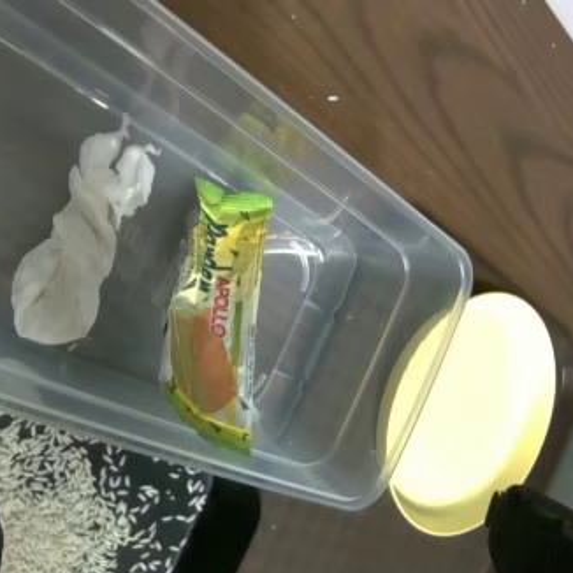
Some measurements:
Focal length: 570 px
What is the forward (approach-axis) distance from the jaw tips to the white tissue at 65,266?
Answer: 6.3 inches in the pointing direction.
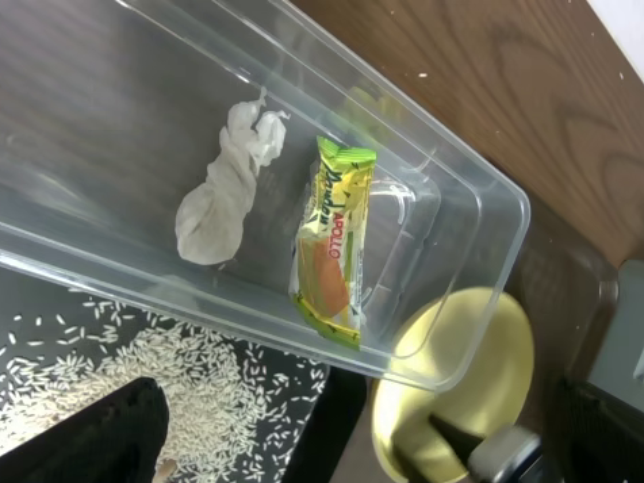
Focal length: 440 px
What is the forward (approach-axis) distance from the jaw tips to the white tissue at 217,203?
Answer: 6.3 inches in the pointing direction.
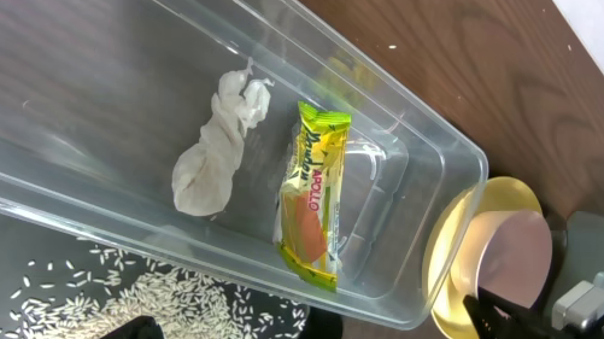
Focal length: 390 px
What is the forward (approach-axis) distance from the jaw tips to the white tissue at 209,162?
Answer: 6.3 inches in the pointing direction.
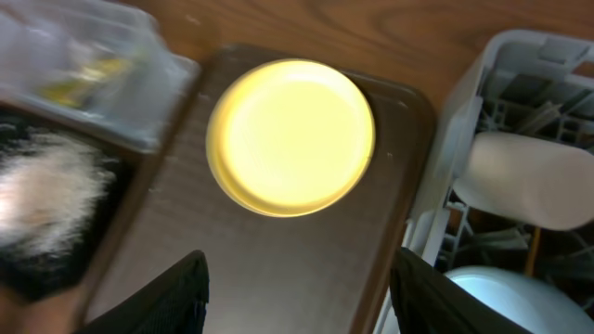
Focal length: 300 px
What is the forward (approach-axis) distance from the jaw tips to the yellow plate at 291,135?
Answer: 10.5 inches in the pointing direction.
